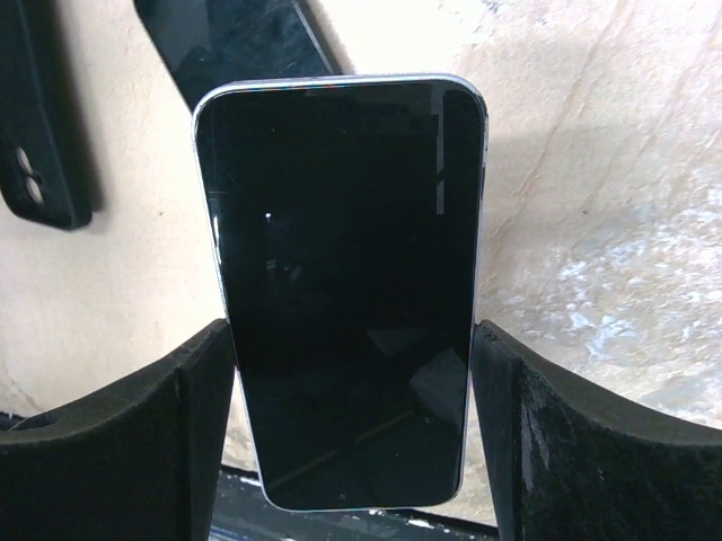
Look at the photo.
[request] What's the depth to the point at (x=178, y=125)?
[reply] 23 centimeters
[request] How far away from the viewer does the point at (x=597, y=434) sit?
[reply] 7 centimeters
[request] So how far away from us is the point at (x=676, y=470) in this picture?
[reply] 5 centimeters
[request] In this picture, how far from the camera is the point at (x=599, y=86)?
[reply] 16 centimeters
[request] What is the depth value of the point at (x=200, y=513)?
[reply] 11 centimeters
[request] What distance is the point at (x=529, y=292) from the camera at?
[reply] 20 centimeters
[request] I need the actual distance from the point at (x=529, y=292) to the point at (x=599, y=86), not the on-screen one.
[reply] 8 centimeters
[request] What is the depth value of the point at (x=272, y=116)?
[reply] 11 centimeters
